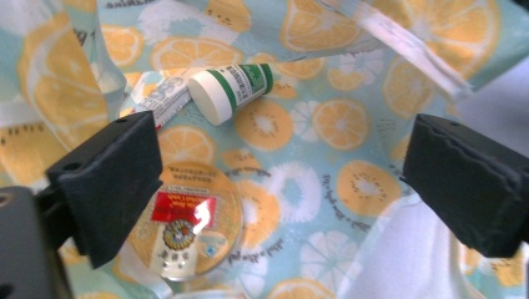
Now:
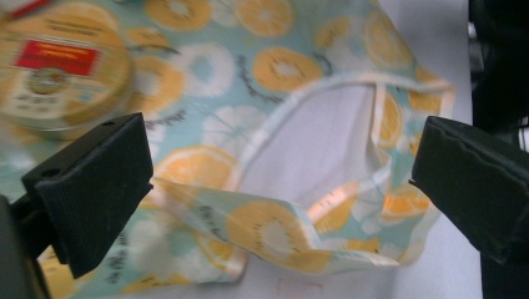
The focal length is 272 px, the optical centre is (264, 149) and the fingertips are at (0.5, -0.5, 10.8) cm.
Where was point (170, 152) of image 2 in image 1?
[274, 286]
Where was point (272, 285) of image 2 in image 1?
out of view
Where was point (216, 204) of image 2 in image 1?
out of view
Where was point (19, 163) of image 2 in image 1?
out of view
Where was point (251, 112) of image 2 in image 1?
[341, 240]
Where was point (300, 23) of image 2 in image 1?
[374, 131]
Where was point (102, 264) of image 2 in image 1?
out of view
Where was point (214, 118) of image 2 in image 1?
[308, 246]
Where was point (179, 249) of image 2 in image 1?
out of view
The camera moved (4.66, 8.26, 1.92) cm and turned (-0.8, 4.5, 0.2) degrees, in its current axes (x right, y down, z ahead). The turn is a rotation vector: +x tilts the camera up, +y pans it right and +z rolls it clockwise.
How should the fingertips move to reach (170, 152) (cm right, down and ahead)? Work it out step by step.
Same point in image 1: (274, 286)
Lens distortion: small
With the camera's turn undone = (274, 286) rotated by (0.8, -4.5, -0.2) degrees = (253, 281)
Disparity in y = 281 - 152 = 129 px
Pixels from centre = 281 - 149 = 132 px
Depth = (focal length × move down - pixels from centre × move ahead) / disparity = (272 × 8.26 - 132 × 1.92) / 129 = (2246.72 - 253.44) / 129 = 1993.28 / 129 = 15.5 cm
Right of the camera = (x - centre x) × depth / focal length = (170 - 264) × 15.5 / 272 = -5.4 cm
Down from the camera = (y - centre y) × depth / focal length = (152 - 149) × 15.5 / 272 = 0.2 cm
From the fingertips = (right, down, depth) - fingertips = (-5.4, 0.2, 15.5) - (0.5, -0.5, 10.8) = (-5.9, 0.7, 4.7) cm
Between the fingers? no
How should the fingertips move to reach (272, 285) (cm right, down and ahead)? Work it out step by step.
Same point in image 1: out of view, so can't triangulate
Depth ≈ 13.6 cm
Right of the camera = (x - centre x) × depth / focal length = (272 - 264) × 13.6 / 272 = 0.4 cm
Down from the camera = (y - centre y) × depth / focal length = (285 - 149) × 13.6 / 272 = 6.8 cm
From the fingertips = (right, down, depth) - fingertips = (0.4, 6.8, 13.6) - (0.5, -0.5, 10.8) = (-0.1, 7.3, 2.8) cm
Between the fingers? no
